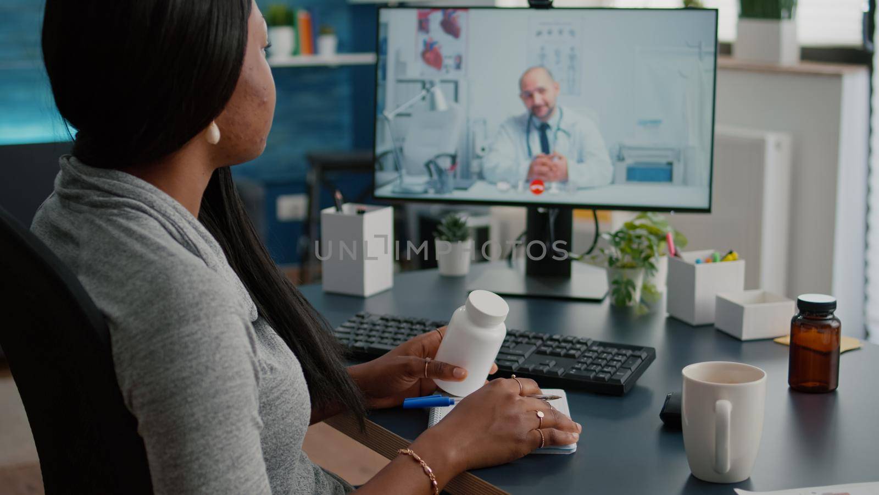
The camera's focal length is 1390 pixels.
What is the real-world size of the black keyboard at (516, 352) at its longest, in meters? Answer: It's about 0.385 m long.
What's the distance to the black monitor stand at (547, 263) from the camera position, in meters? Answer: Approximately 2.236 m.
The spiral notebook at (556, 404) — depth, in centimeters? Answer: Maybe 162.7 cm.
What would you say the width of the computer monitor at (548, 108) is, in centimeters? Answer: The computer monitor at (548, 108): about 50.8 cm.
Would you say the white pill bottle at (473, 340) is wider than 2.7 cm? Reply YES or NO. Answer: YES
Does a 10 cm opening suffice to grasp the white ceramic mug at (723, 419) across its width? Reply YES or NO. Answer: YES
